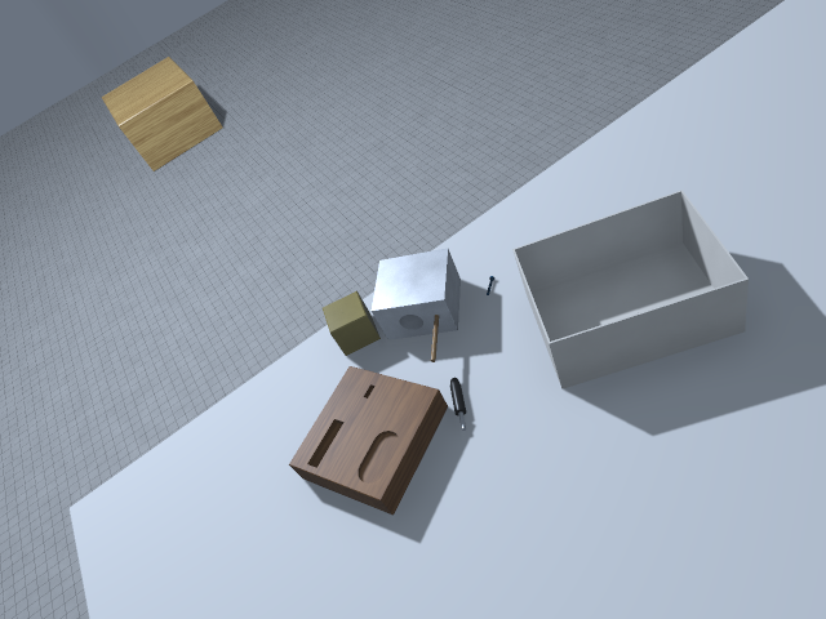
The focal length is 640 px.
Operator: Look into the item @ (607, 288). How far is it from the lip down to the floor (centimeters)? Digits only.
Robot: 6
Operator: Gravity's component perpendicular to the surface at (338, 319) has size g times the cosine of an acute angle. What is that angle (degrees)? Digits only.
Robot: 1
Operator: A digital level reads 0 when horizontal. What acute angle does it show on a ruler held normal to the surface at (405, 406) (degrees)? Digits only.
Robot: 90
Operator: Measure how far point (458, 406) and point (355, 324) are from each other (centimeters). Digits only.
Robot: 14
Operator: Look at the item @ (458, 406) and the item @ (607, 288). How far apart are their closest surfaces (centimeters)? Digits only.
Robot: 8
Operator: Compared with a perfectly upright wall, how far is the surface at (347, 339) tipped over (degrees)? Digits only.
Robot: 0
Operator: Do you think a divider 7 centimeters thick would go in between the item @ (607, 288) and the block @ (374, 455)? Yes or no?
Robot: yes
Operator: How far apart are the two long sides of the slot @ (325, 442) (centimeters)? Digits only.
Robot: 1
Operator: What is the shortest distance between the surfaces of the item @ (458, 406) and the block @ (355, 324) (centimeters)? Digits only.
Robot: 10
